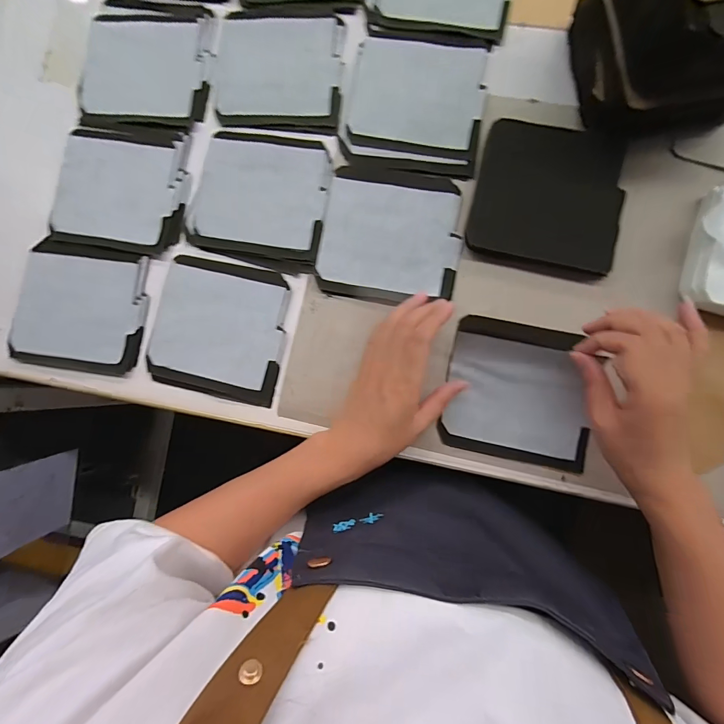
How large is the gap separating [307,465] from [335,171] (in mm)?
296

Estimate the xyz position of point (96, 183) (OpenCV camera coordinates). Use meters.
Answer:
(-0.283, -0.191, 0.407)

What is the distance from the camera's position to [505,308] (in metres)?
0.388

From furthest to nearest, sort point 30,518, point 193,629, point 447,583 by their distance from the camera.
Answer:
1. point 30,518
2. point 447,583
3. point 193,629

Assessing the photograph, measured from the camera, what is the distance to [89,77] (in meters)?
0.425

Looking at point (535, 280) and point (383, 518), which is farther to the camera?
point (535, 280)

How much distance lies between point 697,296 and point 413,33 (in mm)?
382

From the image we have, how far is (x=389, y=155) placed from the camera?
0.395 m

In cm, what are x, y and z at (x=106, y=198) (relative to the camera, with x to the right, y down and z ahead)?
(-27.2, -17.5, 40.6)

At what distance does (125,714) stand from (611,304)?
440 millimetres

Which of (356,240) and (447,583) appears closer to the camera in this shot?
(447,583)

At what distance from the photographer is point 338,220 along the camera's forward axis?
392 mm

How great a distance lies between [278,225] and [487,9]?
0.304 meters

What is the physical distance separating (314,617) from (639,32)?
46.8 cm

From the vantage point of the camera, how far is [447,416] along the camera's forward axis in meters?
0.370

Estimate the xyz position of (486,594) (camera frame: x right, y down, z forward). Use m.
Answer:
(0.074, 0.139, 0.228)

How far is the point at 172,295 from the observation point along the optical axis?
404 mm

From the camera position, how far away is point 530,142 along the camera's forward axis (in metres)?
0.379

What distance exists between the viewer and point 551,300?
381 millimetres

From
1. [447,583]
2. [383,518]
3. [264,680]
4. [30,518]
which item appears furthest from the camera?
[30,518]

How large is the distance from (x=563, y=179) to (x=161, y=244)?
0.413m

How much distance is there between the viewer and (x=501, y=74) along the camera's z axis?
386mm
